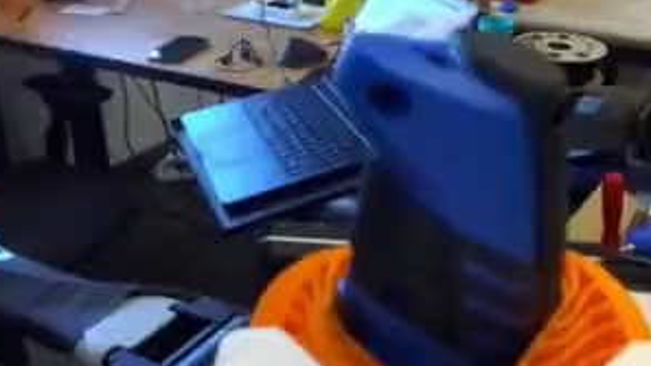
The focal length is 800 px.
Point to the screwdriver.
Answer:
(459,239)

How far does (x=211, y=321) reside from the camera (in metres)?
0.419

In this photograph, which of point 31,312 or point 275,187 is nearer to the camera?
point 31,312

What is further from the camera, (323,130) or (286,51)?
(286,51)

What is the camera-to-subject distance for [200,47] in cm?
189.0

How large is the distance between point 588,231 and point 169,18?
138.5 centimetres

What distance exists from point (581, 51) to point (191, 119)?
869mm

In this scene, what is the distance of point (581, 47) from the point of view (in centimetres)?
168.3

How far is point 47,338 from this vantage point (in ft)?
1.395

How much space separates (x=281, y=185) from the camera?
40.67 inches

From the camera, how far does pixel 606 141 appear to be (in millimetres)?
2621

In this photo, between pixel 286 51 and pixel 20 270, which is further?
pixel 286 51

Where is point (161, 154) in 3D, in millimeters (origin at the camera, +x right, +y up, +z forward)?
(-625, 109, 3227)

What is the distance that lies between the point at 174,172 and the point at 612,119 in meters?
1.625

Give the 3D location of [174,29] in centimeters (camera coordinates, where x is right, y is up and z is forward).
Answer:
(-35.9, 37.1, 202.2)

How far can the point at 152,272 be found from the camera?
100.22 inches

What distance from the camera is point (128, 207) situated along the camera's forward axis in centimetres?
195.8

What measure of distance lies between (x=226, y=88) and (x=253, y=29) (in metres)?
0.366
